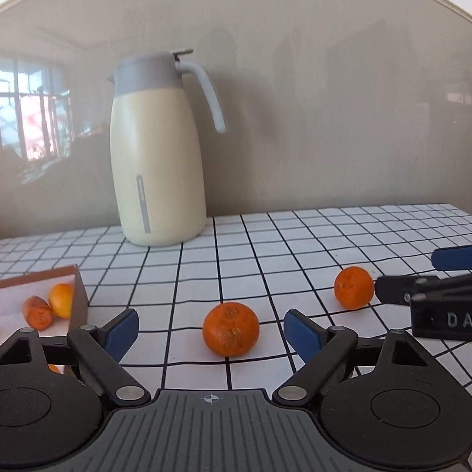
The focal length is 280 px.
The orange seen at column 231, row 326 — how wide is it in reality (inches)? 1.6 inches
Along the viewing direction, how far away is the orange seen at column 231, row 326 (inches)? 7.4 inches
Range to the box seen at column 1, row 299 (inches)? 9.1 inches
